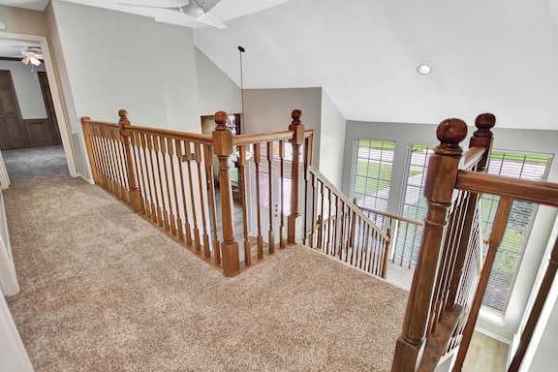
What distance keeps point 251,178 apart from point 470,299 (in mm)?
5680

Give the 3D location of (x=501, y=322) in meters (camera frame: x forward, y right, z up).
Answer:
(5.16, 4.01, -2.46)

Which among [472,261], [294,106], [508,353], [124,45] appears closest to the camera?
[472,261]

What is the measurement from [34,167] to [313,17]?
5258 mm

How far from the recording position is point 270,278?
1883 mm

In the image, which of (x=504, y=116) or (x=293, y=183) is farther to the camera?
(x=504, y=116)

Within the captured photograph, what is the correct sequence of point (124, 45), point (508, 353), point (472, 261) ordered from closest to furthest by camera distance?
point (472, 261) → point (124, 45) → point (508, 353)

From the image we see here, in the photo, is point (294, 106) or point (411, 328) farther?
point (294, 106)

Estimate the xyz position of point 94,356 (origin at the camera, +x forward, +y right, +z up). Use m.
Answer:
(1.31, -0.85, -0.79)

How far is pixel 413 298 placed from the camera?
1.05 meters

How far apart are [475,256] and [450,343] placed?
34.0 inches

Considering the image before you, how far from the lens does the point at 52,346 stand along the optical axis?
1352 millimetres

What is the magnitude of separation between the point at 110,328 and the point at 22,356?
0.44m

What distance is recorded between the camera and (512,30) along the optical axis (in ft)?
10.8

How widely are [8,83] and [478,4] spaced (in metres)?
9.54

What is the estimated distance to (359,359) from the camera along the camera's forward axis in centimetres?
131

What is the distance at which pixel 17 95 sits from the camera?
23.4 feet

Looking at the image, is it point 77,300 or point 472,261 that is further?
point 472,261

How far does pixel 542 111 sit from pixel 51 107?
10.5 m

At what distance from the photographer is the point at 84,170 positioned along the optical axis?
4.06 m

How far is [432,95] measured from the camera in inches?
195

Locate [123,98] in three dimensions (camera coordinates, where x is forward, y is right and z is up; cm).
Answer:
(422, -229, 129)

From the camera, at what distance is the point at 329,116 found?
6402mm
